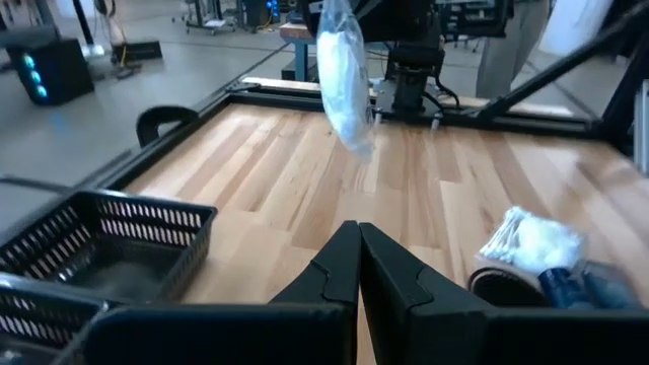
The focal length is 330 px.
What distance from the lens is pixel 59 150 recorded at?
216.6 centimetres

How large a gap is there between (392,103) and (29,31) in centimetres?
383.9

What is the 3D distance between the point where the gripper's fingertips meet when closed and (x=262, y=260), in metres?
0.245

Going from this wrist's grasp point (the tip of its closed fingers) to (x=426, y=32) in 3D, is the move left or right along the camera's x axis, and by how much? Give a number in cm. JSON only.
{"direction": "right", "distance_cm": 7.3}

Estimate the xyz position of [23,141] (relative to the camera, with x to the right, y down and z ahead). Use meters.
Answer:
(-2.091, -0.305, 2.247)

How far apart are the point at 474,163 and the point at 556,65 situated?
233 mm

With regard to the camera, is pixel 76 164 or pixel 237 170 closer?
pixel 237 170

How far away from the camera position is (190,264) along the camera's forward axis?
11.23 inches

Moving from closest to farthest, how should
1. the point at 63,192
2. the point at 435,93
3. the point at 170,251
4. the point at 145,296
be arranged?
1. the point at 145,296
2. the point at 170,251
3. the point at 435,93
4. the point at 63,192

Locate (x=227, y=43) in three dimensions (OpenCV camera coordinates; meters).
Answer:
(-1.448, -2.083, 4.782)

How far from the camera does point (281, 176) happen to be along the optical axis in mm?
468

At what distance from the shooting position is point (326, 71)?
0.658ft

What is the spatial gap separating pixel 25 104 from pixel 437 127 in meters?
3.577

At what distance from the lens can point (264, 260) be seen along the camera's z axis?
33.5cm

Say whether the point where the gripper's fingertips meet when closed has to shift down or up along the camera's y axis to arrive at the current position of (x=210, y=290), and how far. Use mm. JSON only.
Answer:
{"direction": "down", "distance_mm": 77}

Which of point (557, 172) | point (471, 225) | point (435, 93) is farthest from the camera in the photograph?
point (435, 93)

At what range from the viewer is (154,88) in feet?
10.497

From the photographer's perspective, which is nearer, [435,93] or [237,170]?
[237,170]

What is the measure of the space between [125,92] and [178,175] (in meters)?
3.265

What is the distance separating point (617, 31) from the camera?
50.6 cm

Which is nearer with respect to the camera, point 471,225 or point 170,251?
point 170,251

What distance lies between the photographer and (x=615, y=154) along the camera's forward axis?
21.87 inches

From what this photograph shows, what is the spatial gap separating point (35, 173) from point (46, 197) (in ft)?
1.052

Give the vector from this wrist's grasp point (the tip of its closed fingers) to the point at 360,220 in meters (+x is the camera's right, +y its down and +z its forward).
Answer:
(0.030, 0.023, 0.284)

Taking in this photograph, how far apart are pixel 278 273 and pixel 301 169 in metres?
0.197

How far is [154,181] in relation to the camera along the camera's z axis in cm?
44.7

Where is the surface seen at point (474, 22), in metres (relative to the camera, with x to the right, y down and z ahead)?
(0.120, -0.132, 0.265)
